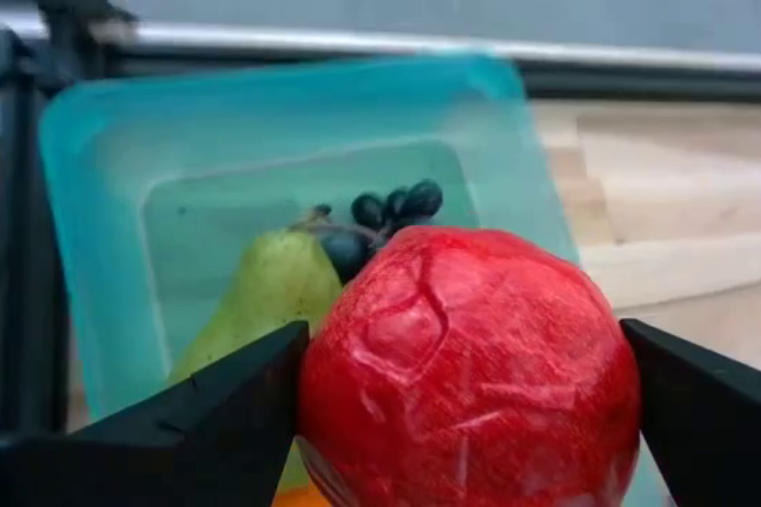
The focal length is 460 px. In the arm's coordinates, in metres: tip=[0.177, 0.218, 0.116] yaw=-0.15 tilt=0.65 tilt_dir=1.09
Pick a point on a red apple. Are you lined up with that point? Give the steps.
Red apple: pixel (471, 372)
Going straight down, the gripper lands at: (467, 337)
Gap right in the image ~ -0.009 m
Gap up in the image ~ -0.008 m
Image right, in the arm's axes = (cos(yaw), sin(yaw)) = (cos(-0.15), sin(-0.15)) = (0.989, -0.149)
Image up, in the arm's axes = (-sin(yaw), cos(yaw)) = (0.149, 0.989)
Move = gap right * image right + gap up * image up = -0.009 * (0.989, -0.149) + (-0.008) * (0.149, 0.989) = (-0.010, -0.007) m
Goal = tip + move = (0.177, 0.218) + (-0.010, -0.007) = (0.167, 0.211) m
Distance to move = sqrt((-0.010)**2 + (-0.007)**2) = 0.012 m
Lined up (within 0.02 m)? 0.012 < 0.02, so yes
